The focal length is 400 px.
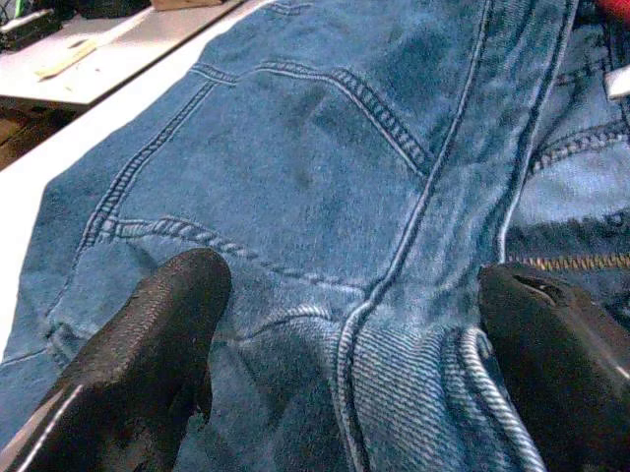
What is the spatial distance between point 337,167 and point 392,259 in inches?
1.62

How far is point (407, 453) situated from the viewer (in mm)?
68

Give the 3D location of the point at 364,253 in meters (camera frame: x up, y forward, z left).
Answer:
(-0.005, 0.130, -0.015)

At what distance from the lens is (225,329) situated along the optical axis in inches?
4.24

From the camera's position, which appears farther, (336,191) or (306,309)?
(336,191)

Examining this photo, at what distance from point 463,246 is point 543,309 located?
5.4 cm

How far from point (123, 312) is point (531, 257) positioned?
110mm

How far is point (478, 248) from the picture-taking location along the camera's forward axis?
123 millimetres

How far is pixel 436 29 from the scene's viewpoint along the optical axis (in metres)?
0.164

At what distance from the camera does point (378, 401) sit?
73 mm

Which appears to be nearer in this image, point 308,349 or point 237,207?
point 308,349

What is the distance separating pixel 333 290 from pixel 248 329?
28 mm

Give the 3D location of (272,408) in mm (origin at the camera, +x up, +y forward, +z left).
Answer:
(-40, 96, 11)

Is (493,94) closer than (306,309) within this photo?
No

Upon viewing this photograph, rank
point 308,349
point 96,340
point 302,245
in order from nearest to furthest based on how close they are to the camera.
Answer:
point 96,340
point 308,349
point 302,245

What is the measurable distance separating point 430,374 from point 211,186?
0.117 m

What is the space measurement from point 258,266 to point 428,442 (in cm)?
7.6

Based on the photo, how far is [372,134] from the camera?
0.150m

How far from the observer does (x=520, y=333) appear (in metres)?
0.078

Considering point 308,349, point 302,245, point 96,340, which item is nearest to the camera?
point 96,340

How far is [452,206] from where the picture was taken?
5.30 inches

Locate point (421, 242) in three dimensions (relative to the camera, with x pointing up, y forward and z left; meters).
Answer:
(-0.001, 0.130, -0.034)

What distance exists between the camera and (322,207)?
5.46 inches
